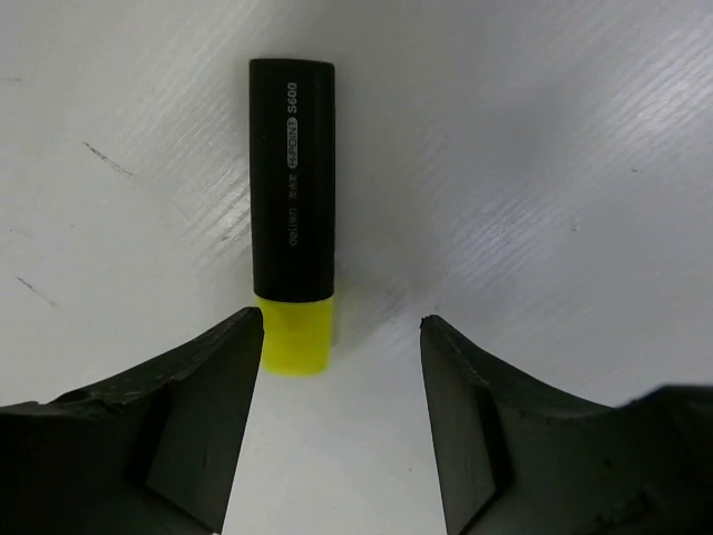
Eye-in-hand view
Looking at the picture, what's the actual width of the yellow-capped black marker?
1.0 inches

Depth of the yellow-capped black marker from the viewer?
4.8 inches

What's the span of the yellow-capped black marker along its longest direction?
4.2 inches

